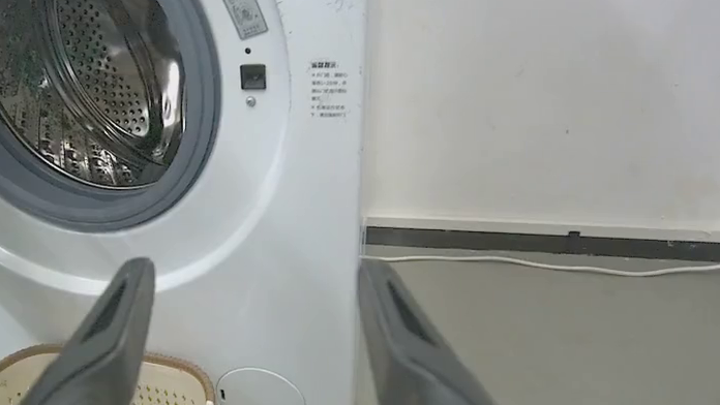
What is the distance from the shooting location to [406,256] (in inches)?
43.65

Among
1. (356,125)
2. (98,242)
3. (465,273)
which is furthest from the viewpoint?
(465,273)

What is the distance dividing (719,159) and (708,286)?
22.4 cm

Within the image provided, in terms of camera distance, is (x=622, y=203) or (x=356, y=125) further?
(x=622, y=203)

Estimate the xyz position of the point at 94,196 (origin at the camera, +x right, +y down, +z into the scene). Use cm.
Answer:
(-30.5, -1.0, 54.7)

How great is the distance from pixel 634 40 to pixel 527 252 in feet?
1.35

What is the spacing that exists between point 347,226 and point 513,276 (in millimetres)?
654

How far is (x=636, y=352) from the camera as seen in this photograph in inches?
34.20

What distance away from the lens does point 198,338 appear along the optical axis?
567 mm

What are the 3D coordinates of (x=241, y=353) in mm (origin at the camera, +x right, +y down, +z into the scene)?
(-136, 177, 573)

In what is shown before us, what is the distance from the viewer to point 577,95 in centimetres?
98.3

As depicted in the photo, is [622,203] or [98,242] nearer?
[98,242]

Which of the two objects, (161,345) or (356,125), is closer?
(356,125)

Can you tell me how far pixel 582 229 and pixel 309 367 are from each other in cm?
71.0

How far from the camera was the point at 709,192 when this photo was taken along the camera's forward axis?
3.440 feet

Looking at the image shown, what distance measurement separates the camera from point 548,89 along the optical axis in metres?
0.98

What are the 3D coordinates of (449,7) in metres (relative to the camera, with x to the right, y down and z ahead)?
(0.142, -0.324, 0.929)

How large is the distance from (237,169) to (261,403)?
1.009 feet

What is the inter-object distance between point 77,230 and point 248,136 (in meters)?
0.24

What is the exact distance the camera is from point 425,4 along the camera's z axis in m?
0.93

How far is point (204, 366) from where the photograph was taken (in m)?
0.58

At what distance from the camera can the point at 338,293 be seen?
52.4 cm

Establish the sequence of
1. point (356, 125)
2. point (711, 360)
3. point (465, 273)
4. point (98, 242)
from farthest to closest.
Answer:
point (465, 273)
point (711, 360)
point (98, 242)
point (356, 125)
